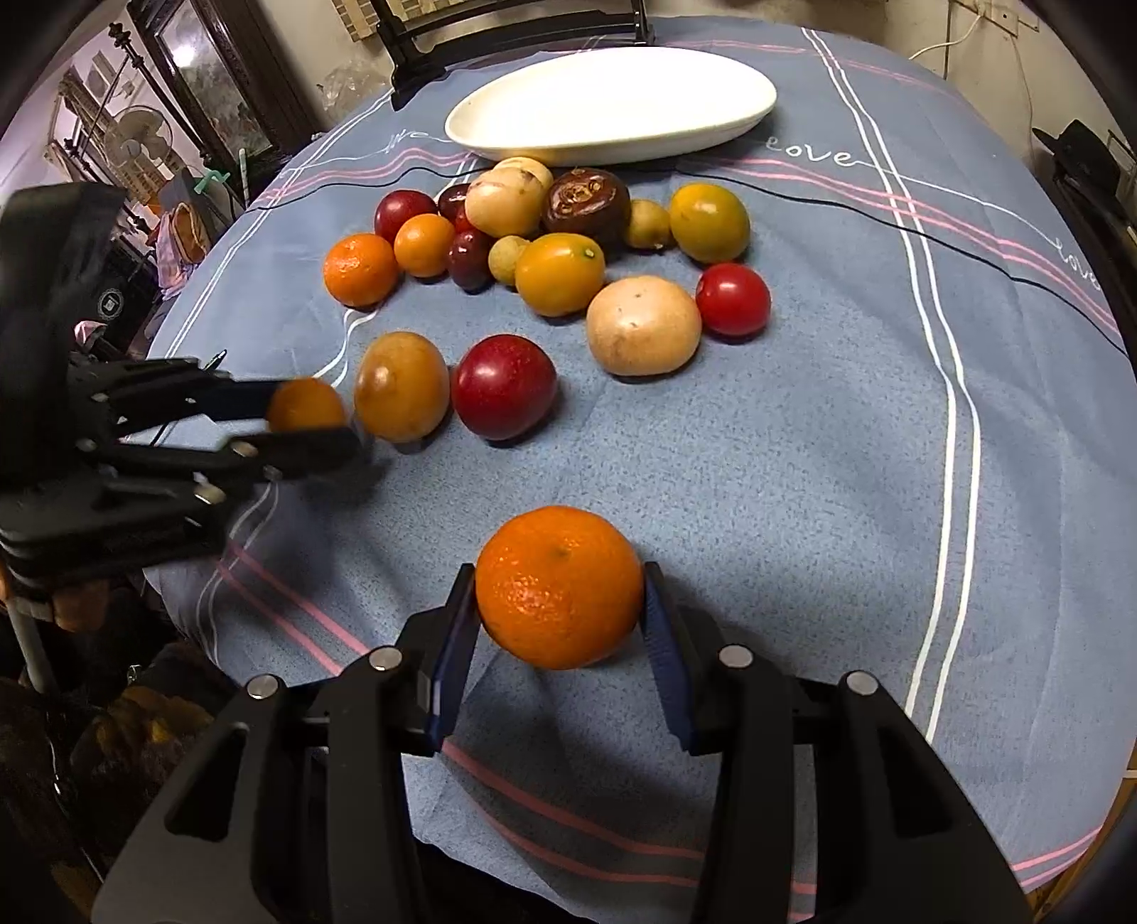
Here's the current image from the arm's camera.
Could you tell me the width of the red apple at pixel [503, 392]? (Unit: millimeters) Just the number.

39

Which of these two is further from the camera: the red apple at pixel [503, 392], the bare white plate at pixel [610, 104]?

bare white plate

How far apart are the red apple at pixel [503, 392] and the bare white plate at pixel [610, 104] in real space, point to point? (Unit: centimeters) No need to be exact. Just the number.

30

